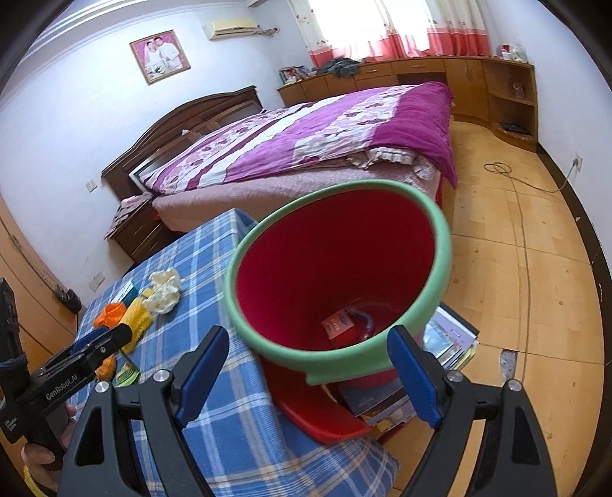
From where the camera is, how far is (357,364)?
0.540 feet

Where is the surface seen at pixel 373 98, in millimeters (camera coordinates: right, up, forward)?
(410, 1033, 1136)

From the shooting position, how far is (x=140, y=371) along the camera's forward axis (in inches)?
9.49

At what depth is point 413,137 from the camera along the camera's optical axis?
481 millimetres

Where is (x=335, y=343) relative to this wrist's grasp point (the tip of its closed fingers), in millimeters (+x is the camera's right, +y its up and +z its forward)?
(49, -101, 270)

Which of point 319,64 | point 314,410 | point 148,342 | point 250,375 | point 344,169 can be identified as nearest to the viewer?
point 250,375

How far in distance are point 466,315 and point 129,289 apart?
3.107 ft

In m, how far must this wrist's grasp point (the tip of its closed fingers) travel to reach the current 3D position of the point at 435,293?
0.104

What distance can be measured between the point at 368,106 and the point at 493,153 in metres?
1.185

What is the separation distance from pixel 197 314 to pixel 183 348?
5.1 cm

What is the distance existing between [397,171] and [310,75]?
3139mm

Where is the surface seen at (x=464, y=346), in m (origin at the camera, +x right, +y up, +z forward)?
(0.275, -0.140, 0.326)

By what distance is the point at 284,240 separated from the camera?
0.339 metres

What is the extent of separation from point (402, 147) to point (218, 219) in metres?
0.467

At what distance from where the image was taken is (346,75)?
2.114 m

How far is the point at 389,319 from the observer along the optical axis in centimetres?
41.0

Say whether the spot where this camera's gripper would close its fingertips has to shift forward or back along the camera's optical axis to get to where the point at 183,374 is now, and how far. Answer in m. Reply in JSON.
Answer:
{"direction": "back", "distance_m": 0.055}

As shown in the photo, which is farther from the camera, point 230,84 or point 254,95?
point 254,95

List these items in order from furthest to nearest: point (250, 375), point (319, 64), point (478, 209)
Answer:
point (319, 64) > point (478, 209) > point (250, 375)

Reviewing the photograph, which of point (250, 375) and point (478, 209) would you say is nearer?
point (250, 375)

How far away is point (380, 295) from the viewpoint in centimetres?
42.7

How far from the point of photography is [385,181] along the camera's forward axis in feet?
0.871

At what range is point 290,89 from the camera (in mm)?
2646

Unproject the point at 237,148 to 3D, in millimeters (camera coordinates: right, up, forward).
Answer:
(-466, 793, 1392)

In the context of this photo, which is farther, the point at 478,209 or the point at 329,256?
the point at 478,209

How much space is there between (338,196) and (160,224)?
1800 mm

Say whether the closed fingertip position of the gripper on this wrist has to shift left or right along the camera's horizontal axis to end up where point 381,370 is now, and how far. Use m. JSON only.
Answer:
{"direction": "right", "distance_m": 0.057}
